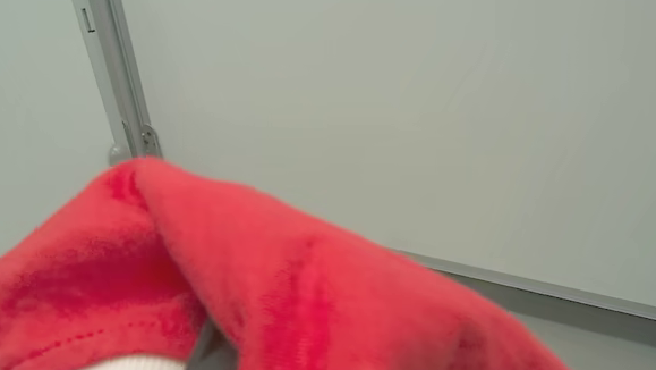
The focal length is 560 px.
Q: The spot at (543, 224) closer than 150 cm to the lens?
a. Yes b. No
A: a
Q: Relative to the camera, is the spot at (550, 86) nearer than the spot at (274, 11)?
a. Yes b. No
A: a
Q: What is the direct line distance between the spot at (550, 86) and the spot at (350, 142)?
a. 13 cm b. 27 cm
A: b
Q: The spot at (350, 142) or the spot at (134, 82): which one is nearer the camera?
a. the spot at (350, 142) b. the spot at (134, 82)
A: a
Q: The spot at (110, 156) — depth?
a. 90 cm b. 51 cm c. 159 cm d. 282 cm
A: a
